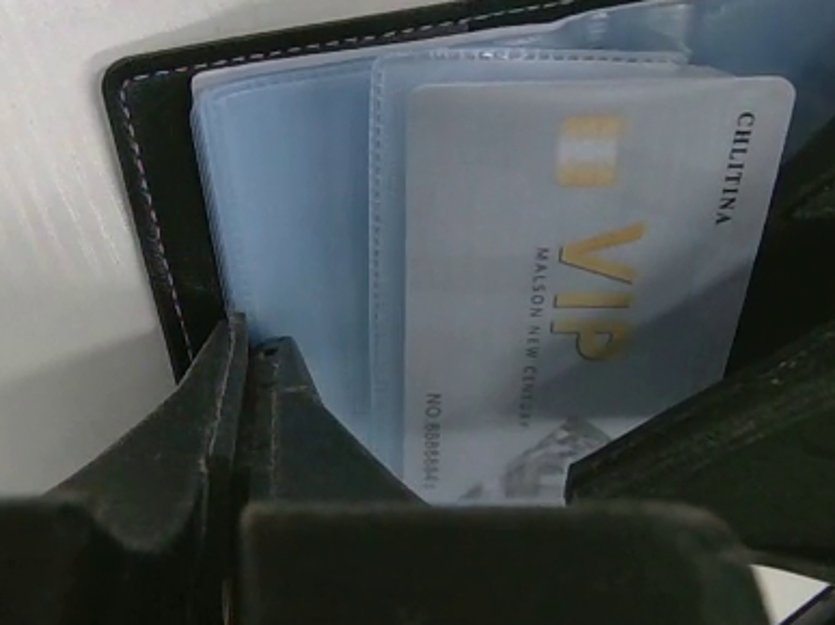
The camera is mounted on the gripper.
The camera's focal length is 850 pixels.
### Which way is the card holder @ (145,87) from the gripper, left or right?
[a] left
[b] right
[a] left

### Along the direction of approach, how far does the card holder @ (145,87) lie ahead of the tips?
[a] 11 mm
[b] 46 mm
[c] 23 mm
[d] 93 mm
[c] 23 mm

